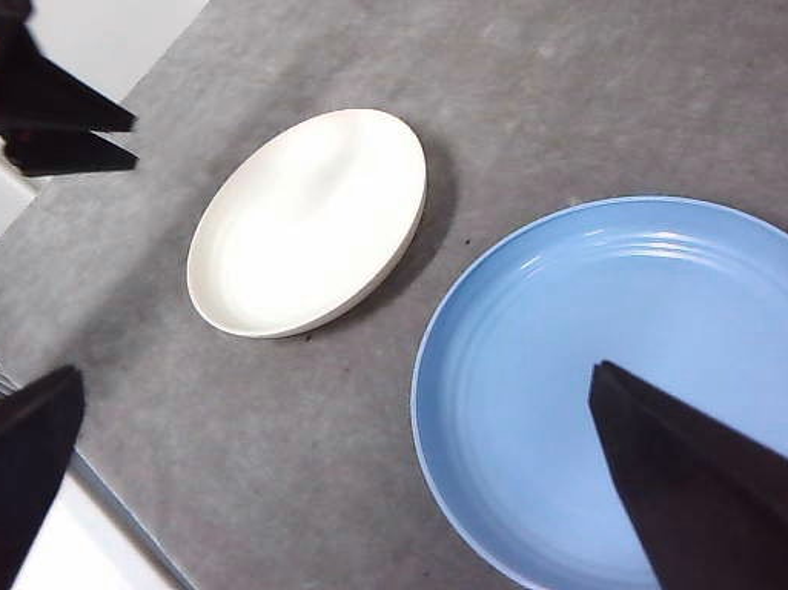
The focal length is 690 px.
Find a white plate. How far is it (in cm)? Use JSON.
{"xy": [309, 222], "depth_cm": 51.9}
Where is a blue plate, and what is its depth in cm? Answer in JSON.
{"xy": [662, 314], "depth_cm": 34.0}
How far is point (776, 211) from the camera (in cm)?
34.6
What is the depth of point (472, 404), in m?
0.36
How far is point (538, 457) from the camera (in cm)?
33.0
